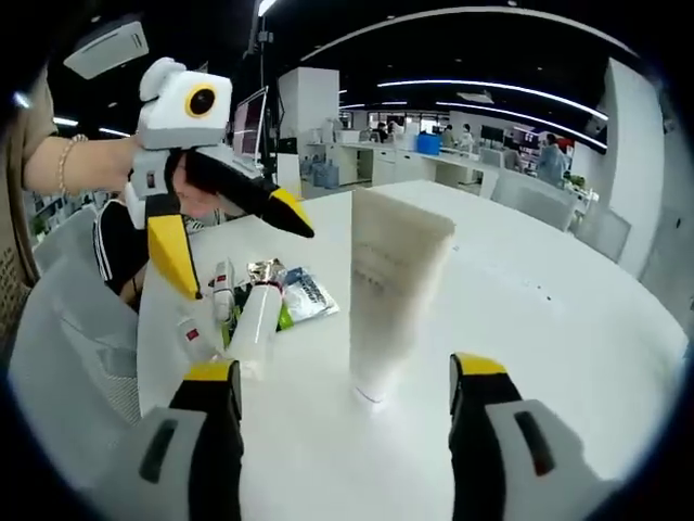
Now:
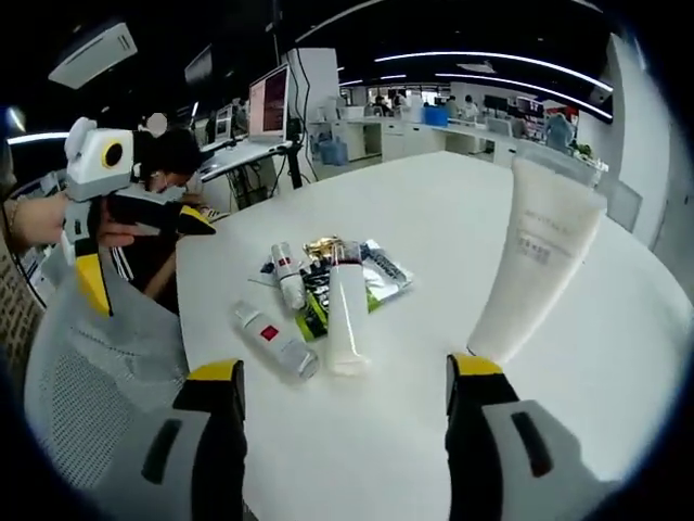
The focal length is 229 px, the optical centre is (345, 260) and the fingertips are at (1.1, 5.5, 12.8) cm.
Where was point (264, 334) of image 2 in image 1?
[188, 335]
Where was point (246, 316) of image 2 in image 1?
[180, 319]
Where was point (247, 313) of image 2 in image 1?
[181, 317]
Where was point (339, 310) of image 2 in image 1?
[244, 325]
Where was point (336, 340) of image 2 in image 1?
[234, 348]
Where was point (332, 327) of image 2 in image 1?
[234, 338]
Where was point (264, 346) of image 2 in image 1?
[187, 345]
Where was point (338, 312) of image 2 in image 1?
[243, 326]
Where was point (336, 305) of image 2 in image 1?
[243, 319]
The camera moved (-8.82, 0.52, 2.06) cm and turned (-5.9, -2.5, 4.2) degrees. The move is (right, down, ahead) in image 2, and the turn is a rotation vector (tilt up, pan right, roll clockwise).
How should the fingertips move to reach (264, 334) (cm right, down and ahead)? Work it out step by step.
In image 1: (188, 335)
Lens distortion: too large to triangulate
Estimated depth ≈ 20.6 cm
Right of the camera ≈ -8.0 cm
Down from the camera ≈ 7.3 cm
From the fingertips = (right, down, depth) − fingertips = (-8.0, 7.3, 20.6) − (1.1, 5.5, 12.8) = (-9.1, 1.8, 7.8) cm
If I closed now, would that point be between the fingertips? no
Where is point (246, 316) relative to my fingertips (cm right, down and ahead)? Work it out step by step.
In image 1: (180, 319)
Lens distortion: too large to triangulate
Estimated depth ≈ 22.7 cm
Right of the camera ≈ -10.7 cm
Down from the camera ≈ 6.1 cm
From the fingertips = (right, down, depth) − fingertips = (-10.7, 6.1, 22.7) − (1.1, 5.5, 12.8) = (-11.8, 0.6, 9.9) cm
If I closed now, would that point be between the fingertips? no
